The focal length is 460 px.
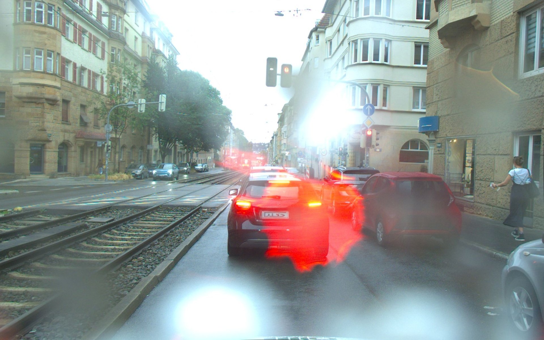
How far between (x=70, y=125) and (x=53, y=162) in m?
4.15

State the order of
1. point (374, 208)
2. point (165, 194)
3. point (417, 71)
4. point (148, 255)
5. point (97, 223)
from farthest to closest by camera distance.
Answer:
point (417, 71) > point (165, 194) > point (97, 223) > point (374, 208) > point (148, 255)

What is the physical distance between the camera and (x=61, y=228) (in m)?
10.3

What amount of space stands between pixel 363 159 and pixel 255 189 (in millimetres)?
32632

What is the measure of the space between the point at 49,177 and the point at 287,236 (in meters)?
32.5

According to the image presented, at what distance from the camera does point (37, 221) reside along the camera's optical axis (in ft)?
40.6

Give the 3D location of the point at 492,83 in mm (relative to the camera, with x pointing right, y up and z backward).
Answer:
(6595, 2450, -13968)

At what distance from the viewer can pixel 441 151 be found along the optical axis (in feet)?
58.5

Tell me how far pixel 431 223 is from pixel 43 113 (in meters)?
32.3

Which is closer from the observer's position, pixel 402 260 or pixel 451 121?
pixel 402 260

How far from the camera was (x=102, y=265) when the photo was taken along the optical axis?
24.8 feet

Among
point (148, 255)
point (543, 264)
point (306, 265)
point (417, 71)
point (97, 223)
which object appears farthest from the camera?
point (417, 71)

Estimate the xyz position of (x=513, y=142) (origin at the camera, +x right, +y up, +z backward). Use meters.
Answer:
(6.62, 0.65, -12.78)

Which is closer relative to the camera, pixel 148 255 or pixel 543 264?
pixel 543 264

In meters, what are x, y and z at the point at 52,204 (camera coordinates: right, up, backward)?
(-7.65, -1.23, -15.65)

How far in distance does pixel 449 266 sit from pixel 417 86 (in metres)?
28.0

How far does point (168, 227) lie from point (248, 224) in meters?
4.32

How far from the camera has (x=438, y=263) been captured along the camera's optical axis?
7.84 m

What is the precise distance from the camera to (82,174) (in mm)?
41333

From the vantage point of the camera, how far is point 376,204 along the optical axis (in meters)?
9.85

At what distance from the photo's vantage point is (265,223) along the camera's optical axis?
7.54m

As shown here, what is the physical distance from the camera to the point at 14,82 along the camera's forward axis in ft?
110
